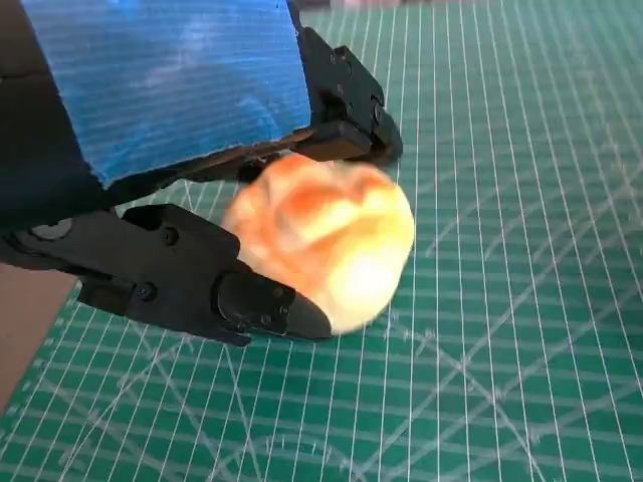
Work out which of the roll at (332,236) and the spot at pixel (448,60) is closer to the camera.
That would be the roll at (332,236).

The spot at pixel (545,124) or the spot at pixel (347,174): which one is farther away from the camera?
That would be the spot at pixel (545,124).

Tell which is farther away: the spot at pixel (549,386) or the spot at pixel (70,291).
That would be the spot at pixel (70,291).

